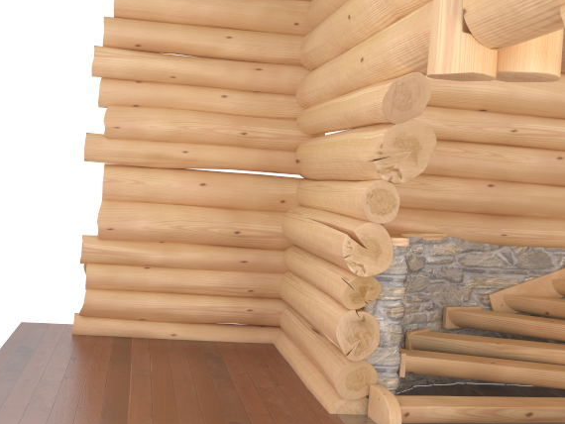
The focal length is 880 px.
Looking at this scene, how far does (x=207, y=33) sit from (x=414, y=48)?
4592 mm

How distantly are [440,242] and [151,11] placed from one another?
13.7 ft

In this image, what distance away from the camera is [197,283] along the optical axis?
10.2 m

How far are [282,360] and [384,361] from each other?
2208 mm

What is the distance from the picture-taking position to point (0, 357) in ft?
28.2

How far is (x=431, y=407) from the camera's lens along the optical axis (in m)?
7.05

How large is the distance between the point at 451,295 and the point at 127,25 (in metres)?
4.64

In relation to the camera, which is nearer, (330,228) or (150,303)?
(330,228)

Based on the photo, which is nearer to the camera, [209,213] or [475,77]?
[475,77]

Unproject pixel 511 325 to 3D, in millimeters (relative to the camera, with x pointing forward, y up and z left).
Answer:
(8456, -1088, -2201)

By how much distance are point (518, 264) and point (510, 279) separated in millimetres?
181

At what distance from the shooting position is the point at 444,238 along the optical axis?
28.5 ft

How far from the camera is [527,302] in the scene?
876 cm

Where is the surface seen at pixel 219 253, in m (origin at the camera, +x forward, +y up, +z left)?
(10.23, -0.48, 0.73)

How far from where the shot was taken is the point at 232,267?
10275mm

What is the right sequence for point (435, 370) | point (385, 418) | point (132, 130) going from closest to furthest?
point (385, 418), point (435, 370), point (132, 130)

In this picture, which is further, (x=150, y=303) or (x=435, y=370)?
(x=150, y=303)

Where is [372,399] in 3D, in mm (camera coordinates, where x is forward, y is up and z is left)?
(7288, -1553, -741)

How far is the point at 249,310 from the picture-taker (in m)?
10.3

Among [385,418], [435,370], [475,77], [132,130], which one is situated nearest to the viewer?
[475,77]

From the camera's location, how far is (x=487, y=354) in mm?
8142

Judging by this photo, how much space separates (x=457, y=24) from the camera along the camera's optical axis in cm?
501

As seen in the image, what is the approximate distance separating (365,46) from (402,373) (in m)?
2.81
